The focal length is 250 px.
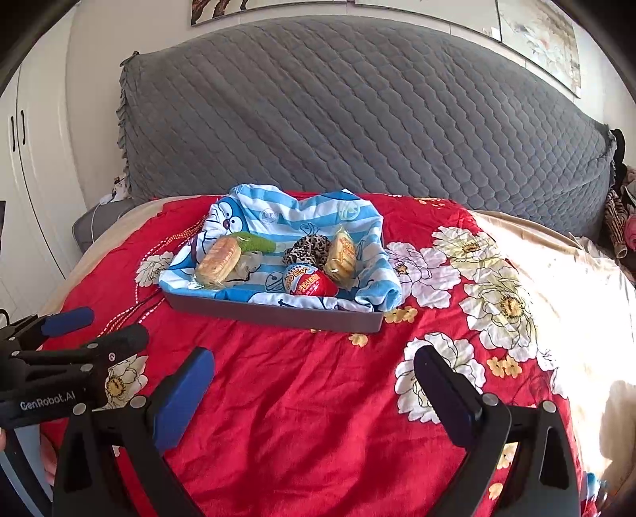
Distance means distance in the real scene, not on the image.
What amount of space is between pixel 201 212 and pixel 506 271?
0.64m

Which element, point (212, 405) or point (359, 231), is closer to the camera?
point (212, 405)

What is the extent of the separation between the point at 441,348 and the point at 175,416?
259 millimetres

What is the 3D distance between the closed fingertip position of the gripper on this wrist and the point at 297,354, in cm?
14.1

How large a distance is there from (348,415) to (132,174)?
963 mm

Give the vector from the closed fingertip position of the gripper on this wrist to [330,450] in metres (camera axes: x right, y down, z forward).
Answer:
(0.011, 0.114, 0.045)

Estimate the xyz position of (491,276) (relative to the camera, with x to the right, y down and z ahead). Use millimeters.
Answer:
(276, -2, 314)

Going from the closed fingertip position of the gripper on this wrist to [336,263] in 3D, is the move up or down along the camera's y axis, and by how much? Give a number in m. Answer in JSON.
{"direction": "up", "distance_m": 0.055}

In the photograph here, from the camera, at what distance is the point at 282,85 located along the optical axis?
0.50 meters

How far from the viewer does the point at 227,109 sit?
534 mm

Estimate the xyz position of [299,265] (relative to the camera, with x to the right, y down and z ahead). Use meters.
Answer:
(-0.021, -0.015, 0.301)

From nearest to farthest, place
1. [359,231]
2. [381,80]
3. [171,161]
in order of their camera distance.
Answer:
[359,231], [381,80], [171,161]

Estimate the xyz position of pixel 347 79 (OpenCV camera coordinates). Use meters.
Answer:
(0.081, -0.517, 0.478)

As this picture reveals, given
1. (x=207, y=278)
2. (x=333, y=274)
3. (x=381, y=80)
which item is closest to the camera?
(x=207, y=278)

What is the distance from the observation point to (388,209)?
0.49m

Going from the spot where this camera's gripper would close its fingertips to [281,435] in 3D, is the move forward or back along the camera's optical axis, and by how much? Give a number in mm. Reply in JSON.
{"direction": "forward", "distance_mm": 59}

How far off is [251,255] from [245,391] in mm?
191

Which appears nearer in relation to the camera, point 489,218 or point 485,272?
point 485,272

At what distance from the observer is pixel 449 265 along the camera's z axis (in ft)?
1.13

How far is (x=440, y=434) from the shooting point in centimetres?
16.9

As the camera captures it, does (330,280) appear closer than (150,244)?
Yes

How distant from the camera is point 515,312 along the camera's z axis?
0.25 metres

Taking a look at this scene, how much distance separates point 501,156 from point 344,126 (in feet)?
1.61

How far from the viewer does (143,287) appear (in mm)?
339

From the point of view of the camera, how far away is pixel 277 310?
0.27m

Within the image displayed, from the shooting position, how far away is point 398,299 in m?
0.25

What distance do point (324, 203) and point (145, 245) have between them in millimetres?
370
